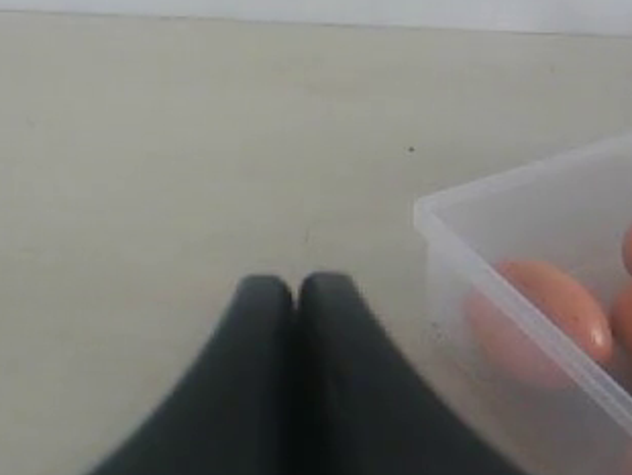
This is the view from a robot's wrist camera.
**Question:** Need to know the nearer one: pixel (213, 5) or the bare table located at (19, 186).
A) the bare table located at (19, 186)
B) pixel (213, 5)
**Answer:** A

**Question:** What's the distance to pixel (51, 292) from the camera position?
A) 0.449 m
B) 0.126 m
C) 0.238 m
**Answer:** A

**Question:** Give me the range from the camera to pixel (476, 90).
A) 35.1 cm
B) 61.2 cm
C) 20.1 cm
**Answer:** B

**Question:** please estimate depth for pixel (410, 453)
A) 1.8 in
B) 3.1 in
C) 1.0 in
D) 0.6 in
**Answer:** B

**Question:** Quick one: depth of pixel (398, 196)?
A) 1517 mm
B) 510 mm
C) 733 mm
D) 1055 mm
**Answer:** B

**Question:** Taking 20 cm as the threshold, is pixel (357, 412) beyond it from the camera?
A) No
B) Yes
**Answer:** A

